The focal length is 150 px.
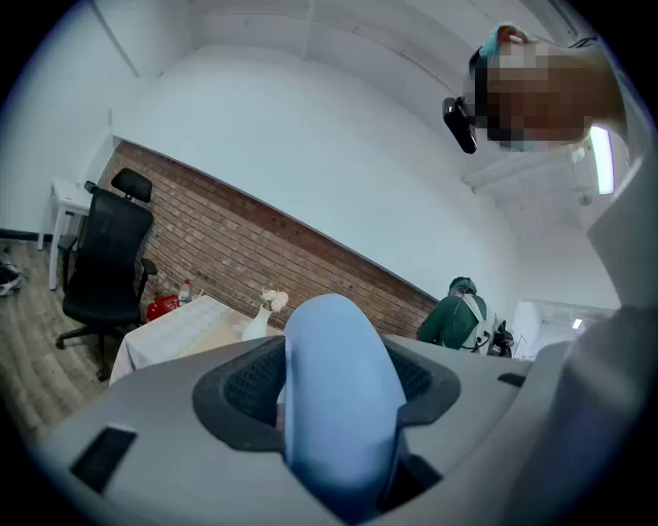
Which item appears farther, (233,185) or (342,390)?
(233,185)

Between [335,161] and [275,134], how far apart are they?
54.6 cm

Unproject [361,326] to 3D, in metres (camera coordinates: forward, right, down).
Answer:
(0.103, 0.022, 0.046)

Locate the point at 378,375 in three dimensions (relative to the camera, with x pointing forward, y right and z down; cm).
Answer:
(7.6, 2.9, 6.6)

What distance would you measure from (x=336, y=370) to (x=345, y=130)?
1.569 metres

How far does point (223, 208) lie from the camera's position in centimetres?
107.9

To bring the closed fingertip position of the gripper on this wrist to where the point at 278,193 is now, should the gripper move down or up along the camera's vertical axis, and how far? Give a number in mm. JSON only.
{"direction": "up", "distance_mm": 531}

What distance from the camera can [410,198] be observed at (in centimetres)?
121.1

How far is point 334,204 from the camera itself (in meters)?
1.083

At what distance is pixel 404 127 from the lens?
3.980 ft

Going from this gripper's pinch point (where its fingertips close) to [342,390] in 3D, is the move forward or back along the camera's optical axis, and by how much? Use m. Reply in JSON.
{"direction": "back", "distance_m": 0.041}

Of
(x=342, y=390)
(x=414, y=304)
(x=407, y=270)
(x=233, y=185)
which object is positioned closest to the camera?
(x=342, y=390)

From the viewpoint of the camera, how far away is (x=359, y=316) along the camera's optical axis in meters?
0.109

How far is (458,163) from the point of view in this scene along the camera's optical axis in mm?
1356

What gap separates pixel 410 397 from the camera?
6.5 cm

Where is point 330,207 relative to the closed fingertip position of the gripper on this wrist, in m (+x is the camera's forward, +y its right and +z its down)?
(0.967, 0.000, -0.445)

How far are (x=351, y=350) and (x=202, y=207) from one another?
152.3 cm

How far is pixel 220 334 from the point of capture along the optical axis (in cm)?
64.1

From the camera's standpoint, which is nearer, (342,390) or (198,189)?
(342,390)

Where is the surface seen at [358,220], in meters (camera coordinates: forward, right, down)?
(1.117, 0.213, -0.306)

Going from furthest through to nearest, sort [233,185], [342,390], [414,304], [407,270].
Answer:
1. [414,304]
2. [407,270]
3. [233,185]
4. [342,390]

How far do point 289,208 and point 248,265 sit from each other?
21.12 inches

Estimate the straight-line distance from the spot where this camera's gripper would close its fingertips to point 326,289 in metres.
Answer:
1.118

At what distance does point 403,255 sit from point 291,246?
0.897 m

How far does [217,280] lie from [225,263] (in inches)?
6.18

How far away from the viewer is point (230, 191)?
108.8 centimetres

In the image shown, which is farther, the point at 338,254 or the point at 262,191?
the point at 338,254
